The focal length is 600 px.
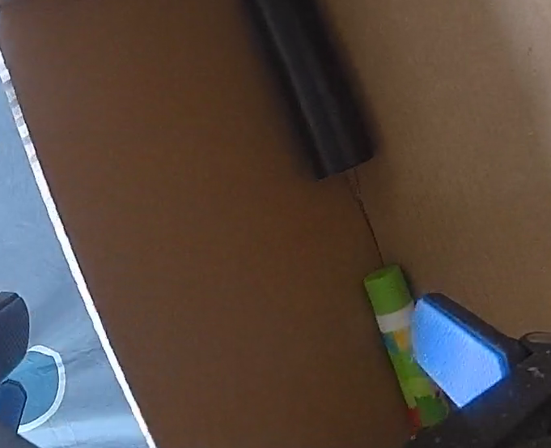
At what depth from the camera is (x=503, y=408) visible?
7.5 centimetres

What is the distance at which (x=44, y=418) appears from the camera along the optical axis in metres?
1.185

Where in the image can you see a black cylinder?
(311,77)

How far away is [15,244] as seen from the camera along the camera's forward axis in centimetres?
119.8

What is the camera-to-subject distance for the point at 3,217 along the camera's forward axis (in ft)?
3.904

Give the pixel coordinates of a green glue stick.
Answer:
(404, 344)
